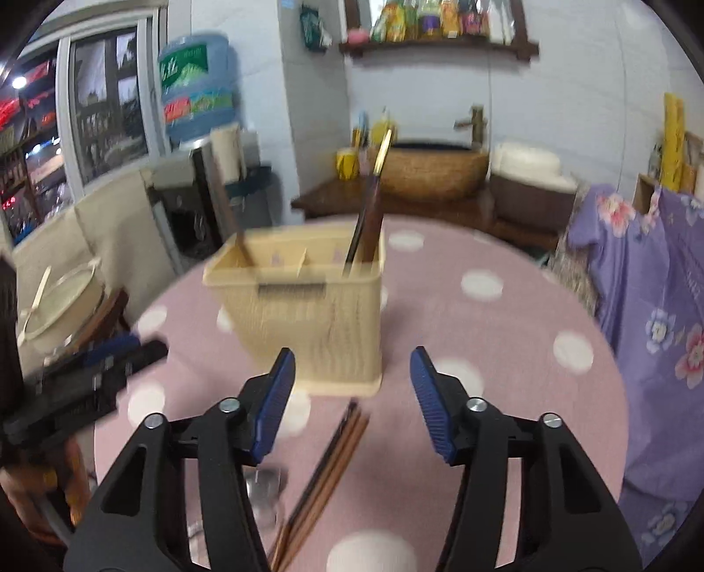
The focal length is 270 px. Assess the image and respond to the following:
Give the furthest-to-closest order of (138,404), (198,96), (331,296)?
(198,96)
(138,404)
(331,296)

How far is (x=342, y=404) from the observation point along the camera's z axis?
0.854 feet

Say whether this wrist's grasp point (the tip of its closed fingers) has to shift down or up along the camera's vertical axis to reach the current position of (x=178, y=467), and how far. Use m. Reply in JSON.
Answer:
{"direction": "down", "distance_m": 0.020}

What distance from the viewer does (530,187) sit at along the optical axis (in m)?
0.467

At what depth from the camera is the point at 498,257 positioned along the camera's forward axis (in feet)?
1.507

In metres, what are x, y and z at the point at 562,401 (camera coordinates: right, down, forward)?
(0.236, 0.132, 0.215)

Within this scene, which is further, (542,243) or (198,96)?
(198,96)

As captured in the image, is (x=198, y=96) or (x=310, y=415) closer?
(x=310, y=415)

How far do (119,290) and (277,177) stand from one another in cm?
63.8

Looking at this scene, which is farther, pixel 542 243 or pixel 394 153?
pixel 394 153

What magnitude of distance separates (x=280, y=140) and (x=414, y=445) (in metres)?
0.894

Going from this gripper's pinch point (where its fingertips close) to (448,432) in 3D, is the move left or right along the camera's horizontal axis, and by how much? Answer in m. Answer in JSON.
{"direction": "right", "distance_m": 0.027}

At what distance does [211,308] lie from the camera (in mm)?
408

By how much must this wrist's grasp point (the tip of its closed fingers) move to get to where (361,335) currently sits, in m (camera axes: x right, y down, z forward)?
(0.006, 0.005, 0.086)

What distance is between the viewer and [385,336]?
0.334 meters

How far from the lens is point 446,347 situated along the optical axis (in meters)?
0.308

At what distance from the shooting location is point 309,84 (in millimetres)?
744

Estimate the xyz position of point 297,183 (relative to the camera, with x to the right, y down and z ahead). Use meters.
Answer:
(-0.188, -0.339, 0.860)

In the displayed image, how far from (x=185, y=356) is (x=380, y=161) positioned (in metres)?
0.352

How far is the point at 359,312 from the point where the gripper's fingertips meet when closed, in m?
0.071

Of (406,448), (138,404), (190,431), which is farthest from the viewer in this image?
(138,404)

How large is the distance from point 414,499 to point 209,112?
991 mm

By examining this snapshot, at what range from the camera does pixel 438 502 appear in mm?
166

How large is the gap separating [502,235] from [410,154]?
0.303 m

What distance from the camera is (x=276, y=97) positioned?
2.263 feet

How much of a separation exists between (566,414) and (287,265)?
1.119ft

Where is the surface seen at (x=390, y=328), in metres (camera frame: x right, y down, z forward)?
(0.048, 0.057, 0.344)
